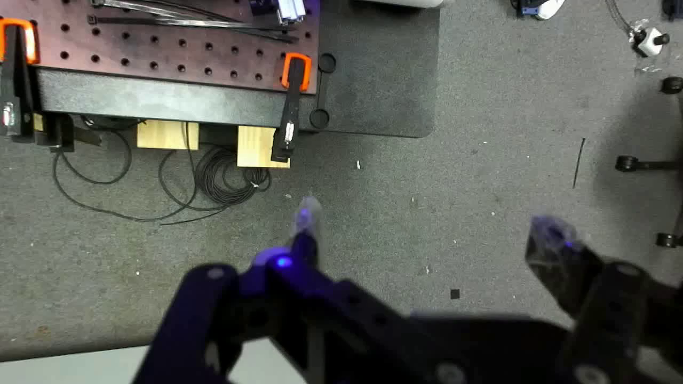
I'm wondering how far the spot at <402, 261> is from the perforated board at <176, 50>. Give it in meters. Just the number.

1.015

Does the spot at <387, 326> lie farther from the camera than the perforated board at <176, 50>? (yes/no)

no

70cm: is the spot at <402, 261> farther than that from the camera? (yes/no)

yes

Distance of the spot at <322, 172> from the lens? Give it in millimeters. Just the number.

1171

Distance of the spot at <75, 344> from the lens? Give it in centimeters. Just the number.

98.3

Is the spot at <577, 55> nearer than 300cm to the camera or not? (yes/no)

yes

